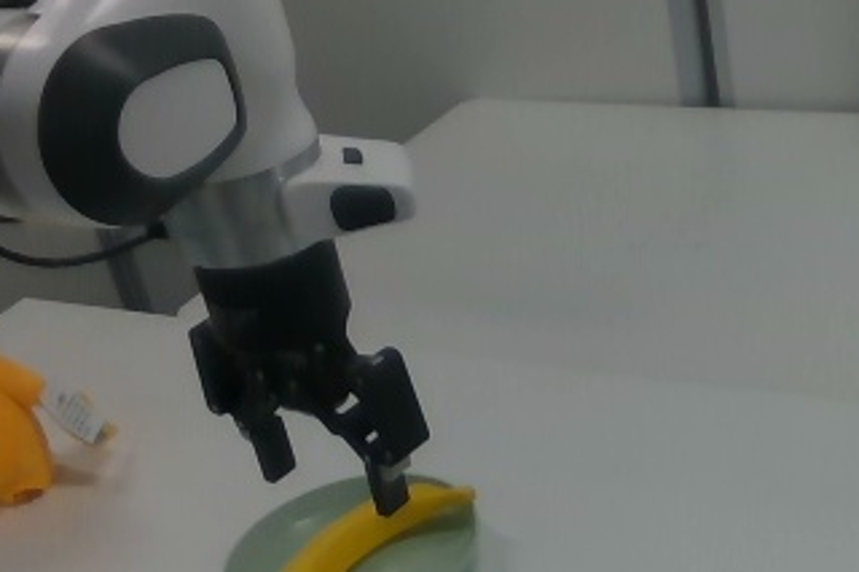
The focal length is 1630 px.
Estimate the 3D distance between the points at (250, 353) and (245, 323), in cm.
1.8
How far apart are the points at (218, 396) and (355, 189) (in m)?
0.188
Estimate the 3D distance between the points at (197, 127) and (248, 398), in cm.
22.1
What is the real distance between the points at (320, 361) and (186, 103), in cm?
18.3
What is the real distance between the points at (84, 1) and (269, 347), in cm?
20.8
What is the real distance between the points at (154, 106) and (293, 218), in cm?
11.7
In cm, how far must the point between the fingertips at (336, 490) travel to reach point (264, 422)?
5.8
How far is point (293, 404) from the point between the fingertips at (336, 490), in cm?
6.8
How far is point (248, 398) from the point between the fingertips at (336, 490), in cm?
7.6
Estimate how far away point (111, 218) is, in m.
0.734
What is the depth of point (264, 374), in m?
0.904
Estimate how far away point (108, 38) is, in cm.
71.3
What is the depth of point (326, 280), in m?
0.868
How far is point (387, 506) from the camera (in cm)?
92.7
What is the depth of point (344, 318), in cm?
88.6
